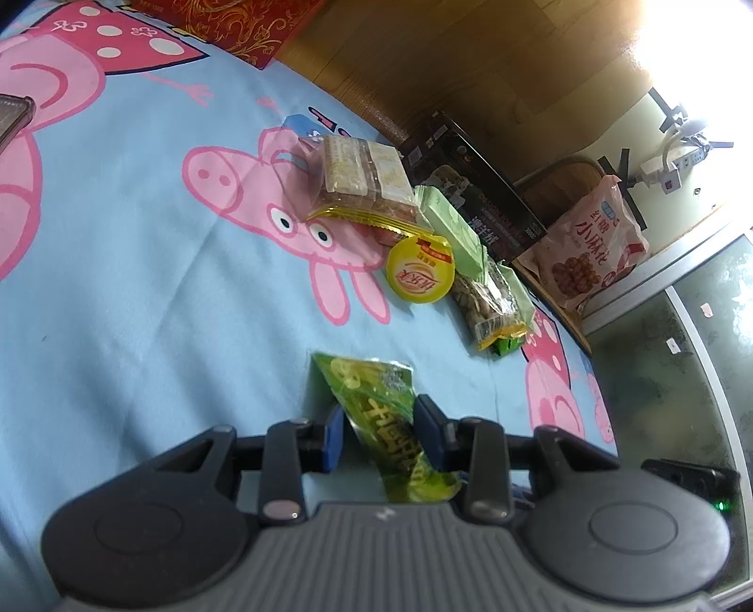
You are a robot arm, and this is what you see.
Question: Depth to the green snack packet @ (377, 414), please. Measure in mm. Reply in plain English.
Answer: I'd say 140 mm.

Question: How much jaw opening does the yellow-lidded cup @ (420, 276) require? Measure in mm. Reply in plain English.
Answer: I'd say 48 mm.

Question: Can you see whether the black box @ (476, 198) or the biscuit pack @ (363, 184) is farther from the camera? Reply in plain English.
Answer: That's the black box.

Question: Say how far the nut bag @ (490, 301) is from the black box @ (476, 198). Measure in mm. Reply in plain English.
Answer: Approximately 182 mm.

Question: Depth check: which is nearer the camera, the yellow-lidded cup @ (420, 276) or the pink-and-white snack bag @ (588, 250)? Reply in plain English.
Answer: Going with the yellow-lidded cup.

